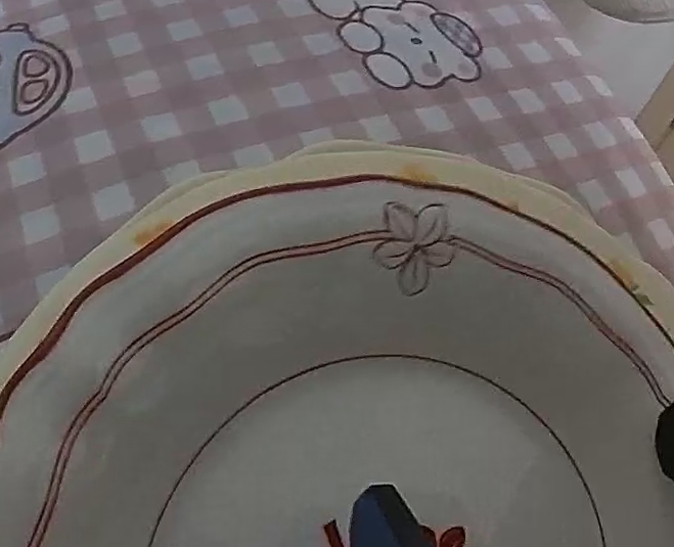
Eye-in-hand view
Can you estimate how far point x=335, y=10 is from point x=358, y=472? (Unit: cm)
19.5cm
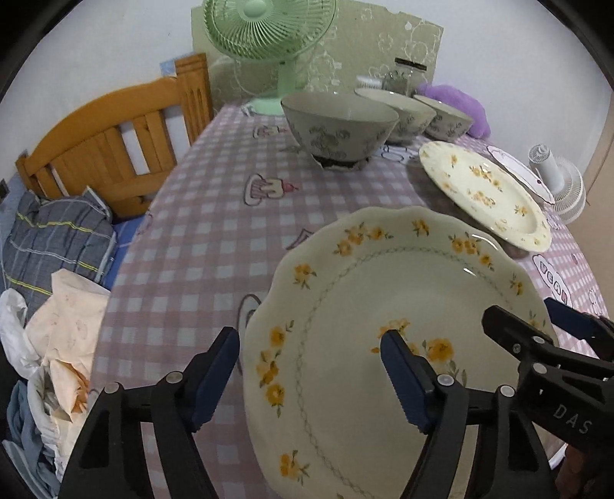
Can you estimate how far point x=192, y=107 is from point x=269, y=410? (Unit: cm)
61.4cm
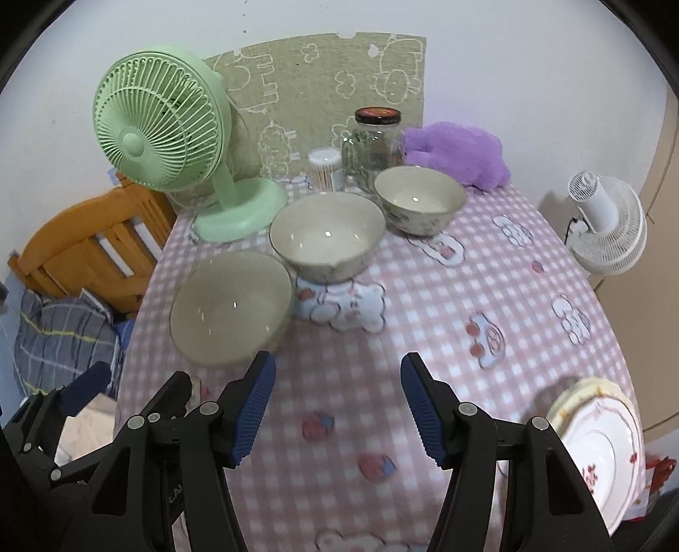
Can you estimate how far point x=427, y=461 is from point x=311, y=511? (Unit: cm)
11.3cm
